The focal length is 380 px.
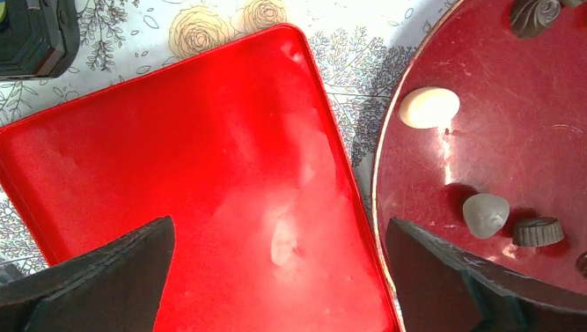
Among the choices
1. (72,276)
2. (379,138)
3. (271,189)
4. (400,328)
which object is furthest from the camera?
(400,328)

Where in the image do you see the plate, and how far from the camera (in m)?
(527, 142), 0.277 m

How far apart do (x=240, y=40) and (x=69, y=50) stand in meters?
0.09

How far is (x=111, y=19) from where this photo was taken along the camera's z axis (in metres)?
0.22

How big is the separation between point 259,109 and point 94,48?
103mm

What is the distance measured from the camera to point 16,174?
225mm

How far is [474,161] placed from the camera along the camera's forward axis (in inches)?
10.74

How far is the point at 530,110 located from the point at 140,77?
0.26m

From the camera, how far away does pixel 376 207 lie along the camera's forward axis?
9.68 inches

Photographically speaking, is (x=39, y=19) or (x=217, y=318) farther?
(x=217, y=318)

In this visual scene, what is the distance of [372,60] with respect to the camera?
0.25 m

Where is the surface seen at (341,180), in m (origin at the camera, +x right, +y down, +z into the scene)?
(0.033, 0.010, 0.261)

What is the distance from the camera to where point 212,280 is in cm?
25.9

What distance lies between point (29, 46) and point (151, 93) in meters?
0.07

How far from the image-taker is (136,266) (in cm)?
11.2

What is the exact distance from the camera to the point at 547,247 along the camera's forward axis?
0.30 meters

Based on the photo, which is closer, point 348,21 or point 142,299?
point 142,299

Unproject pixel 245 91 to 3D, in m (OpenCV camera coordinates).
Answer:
(-0.030, -0.047, 0.240)
